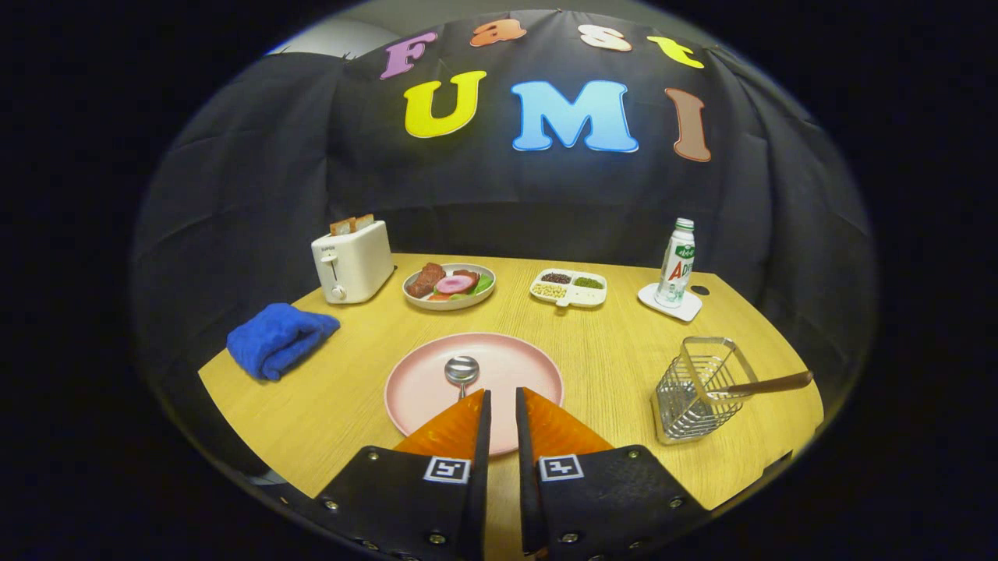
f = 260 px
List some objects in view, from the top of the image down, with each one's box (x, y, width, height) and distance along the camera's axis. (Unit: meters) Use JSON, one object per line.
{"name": "colorful letter", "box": [511, 80, 128, 72], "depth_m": 0.548}
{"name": "white green bottle", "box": [655, 218, 40, 90], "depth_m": 0.433}
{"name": "white toaster", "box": [311, 221, 84, 83], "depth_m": 0.481}
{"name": "bowl of food", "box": [402, 263, 94, 48], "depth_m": 0.546}
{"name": "white divided food tray", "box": [529, 268, 78, 40], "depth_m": 0.524}
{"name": "white coaster", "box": [638, 283, 64, 39], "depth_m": 0.462}
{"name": "pink plate", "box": [384, 333, 180, 122], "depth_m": 0.291}
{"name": "metal spoon", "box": [445, 356, 35, 44], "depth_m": 0.315}

